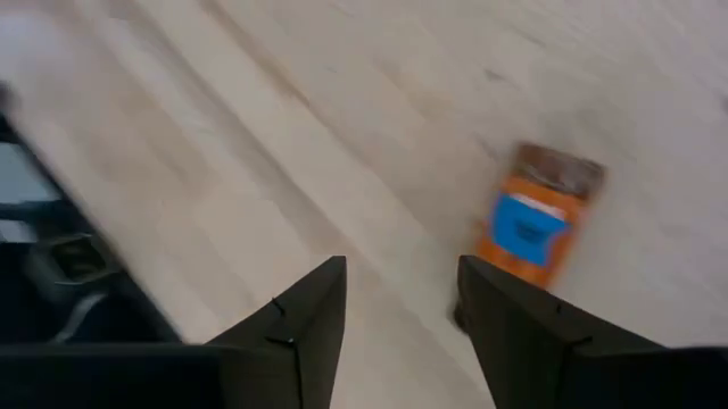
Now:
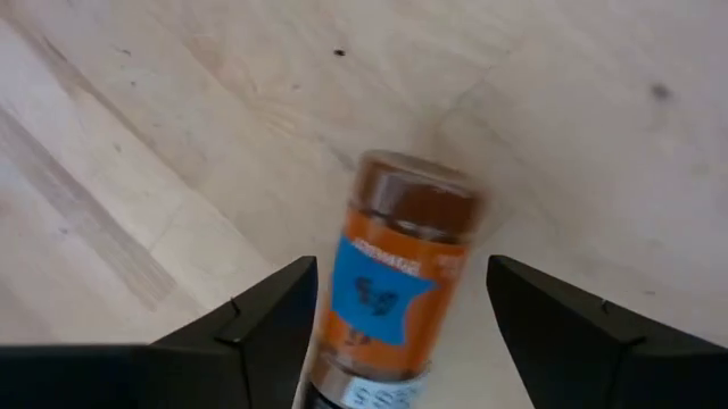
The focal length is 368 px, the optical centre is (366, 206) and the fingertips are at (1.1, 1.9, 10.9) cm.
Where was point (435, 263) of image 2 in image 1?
[571, 211]
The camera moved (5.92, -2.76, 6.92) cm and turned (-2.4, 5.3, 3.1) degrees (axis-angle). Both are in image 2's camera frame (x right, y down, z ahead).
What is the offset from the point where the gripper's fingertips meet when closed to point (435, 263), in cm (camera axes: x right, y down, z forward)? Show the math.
Match in image 1: (571, 211)
Lens distortion: small
Without the rotation = (571, 211) rotated by (2.4, -5.3, -3.1) degrees = (528, 186)
Disparity in x = 528 − 435 = 93 px
Pixels from centre = 528 − 366 = 162 px
Depth = (focal length × move right − pixels from centre × move ahead) ÷ disparity = (368 × 5.92 − 162 × 6.92) ÷ 93 = (2178.56 − 1121.04) ÷ 93 = 1057.52 ÷ 93 = 11.4 cm
Right of the camera = (x − centre x) × depth ÷ focal length = (435 − 366) × 11.4 ÷ 368 = 2.1 cm
Down from the camera = (y − centre y) × depth ÷ focal length = (263 − 206) × 11.4 ÷ 368 = 1.8 cm
From the fingertips = (right, down, depth) − fingertips = (2.1, 1.8, 11.4) − (1.1, 1.9, 10.9) = (1.0, -0.1, 0.5) cm
Would the fingertips close on that exact spot? yes
